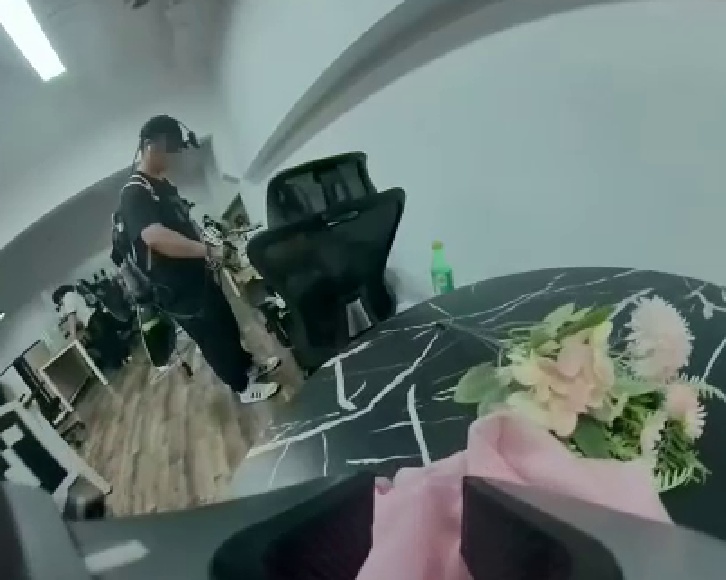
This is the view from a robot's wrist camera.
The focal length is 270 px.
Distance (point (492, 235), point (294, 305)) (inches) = 29
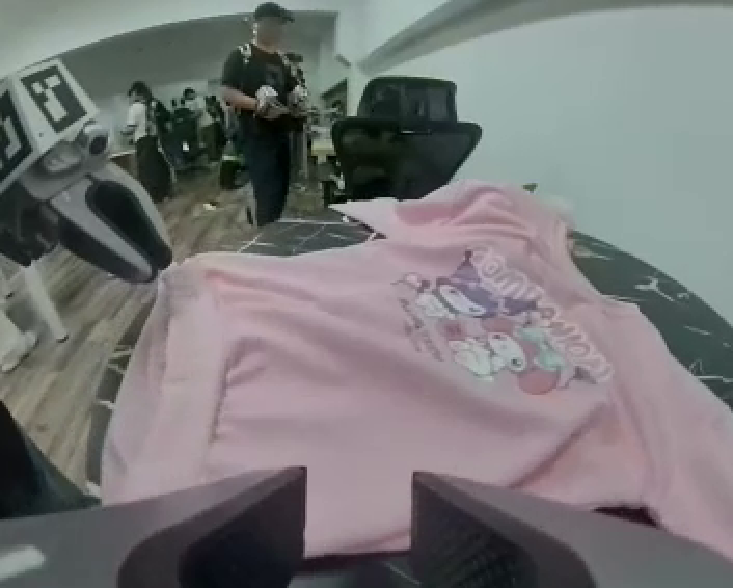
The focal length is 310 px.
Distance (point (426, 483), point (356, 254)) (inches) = 13
